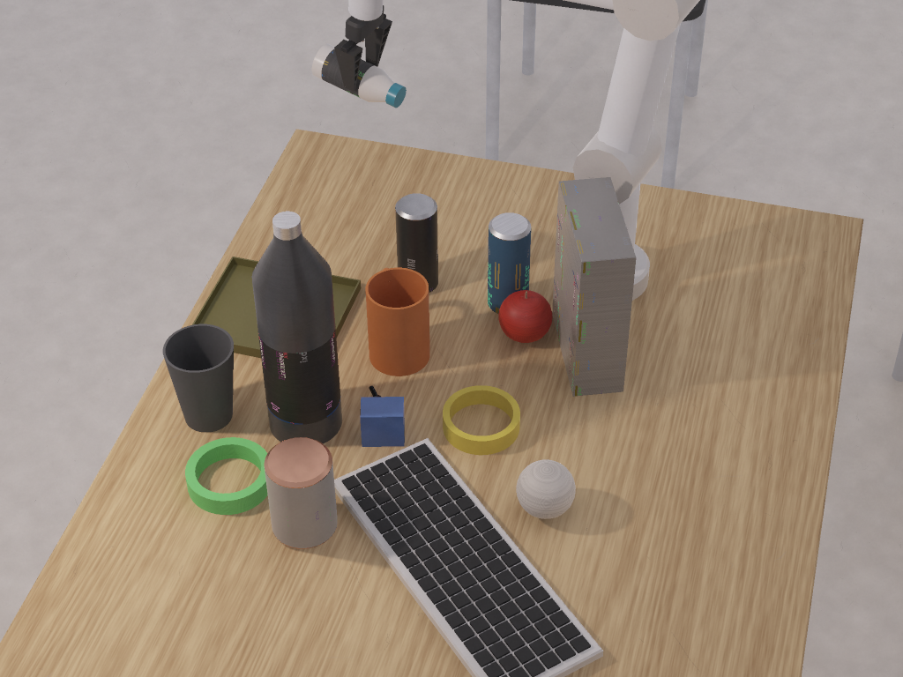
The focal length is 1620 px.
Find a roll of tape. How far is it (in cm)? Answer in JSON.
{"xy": [220, 453], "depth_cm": 190.1}
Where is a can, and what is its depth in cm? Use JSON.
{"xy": [418, 236], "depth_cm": 204.5}
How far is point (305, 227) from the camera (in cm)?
222.1
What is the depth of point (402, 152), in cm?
234.6
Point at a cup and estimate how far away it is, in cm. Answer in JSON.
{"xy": [205, 386], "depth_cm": 187.6}
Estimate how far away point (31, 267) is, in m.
3.274
